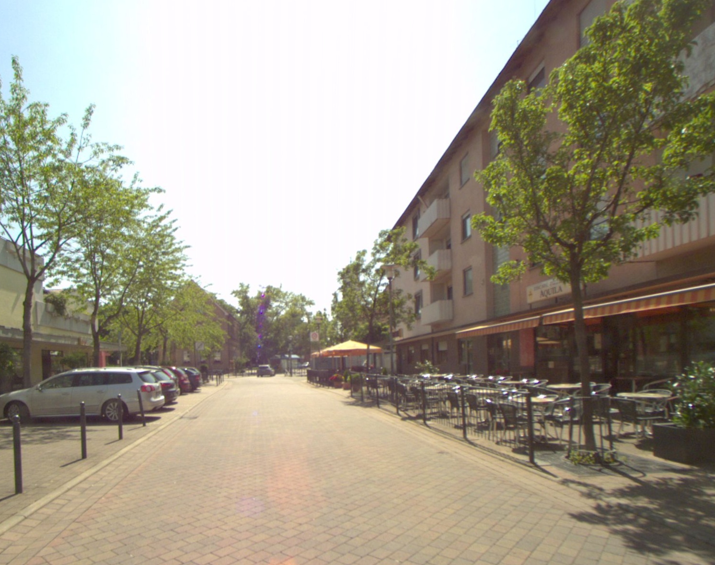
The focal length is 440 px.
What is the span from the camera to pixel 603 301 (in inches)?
513

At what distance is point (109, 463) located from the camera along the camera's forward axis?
612cm

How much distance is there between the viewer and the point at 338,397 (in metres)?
19.2

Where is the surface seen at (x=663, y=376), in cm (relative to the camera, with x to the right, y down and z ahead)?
(736, 249, 1257)

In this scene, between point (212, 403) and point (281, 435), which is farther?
point (212, 403)

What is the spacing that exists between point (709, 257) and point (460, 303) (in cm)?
1420

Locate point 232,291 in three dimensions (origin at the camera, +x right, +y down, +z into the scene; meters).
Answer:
(-20.81, 1.17, 70.38)

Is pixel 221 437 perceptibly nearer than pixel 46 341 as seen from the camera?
Yes

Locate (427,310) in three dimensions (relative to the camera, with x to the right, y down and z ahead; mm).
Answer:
(3961, 1899, 28763)

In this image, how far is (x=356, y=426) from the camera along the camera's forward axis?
36.0 ft

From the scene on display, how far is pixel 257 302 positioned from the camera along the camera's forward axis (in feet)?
231

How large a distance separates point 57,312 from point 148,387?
18654 mm

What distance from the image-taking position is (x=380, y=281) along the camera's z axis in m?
20.1

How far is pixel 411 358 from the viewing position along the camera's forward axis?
117ft

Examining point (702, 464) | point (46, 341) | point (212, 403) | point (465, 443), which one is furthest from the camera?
point (46, 341)

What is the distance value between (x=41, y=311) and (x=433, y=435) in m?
23.9

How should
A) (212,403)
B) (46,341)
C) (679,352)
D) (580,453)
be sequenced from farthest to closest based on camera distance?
1. (46,341)
2. (212,403)
3. (679,352)
4. (580,453)

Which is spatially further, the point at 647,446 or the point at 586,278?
the point at 647,446

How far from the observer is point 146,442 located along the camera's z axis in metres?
7.99

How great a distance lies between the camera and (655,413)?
8891mm

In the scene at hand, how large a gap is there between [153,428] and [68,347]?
63.8ft

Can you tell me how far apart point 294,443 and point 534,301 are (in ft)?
35.8

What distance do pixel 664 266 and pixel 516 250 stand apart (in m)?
6.93
